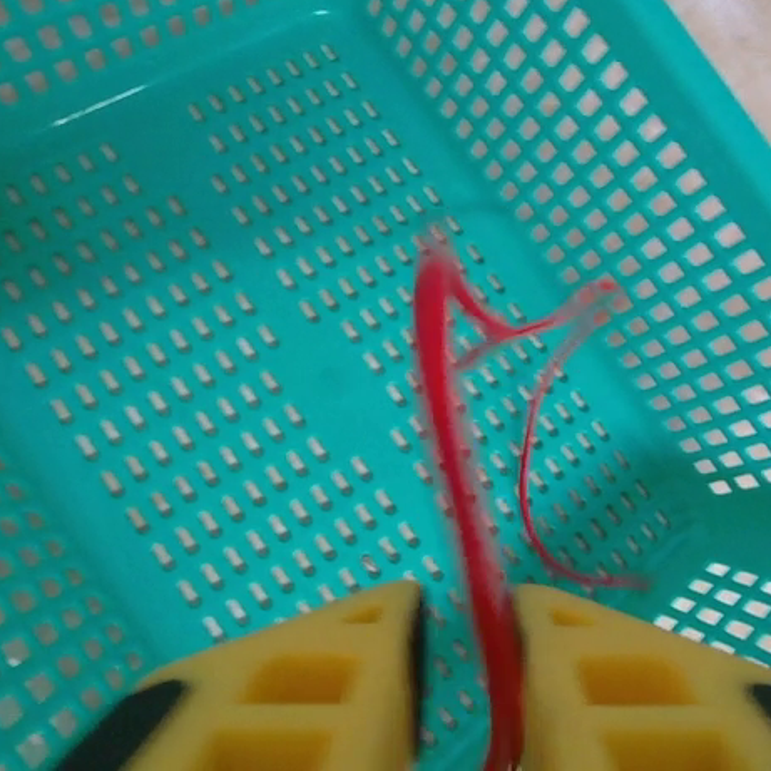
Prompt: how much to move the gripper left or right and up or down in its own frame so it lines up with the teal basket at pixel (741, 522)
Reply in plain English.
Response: It's 109 millimeters to the right and 94 millimeters down in the gripper's frame.

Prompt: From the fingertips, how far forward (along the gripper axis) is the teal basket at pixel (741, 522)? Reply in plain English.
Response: Something like 139 millimeters.

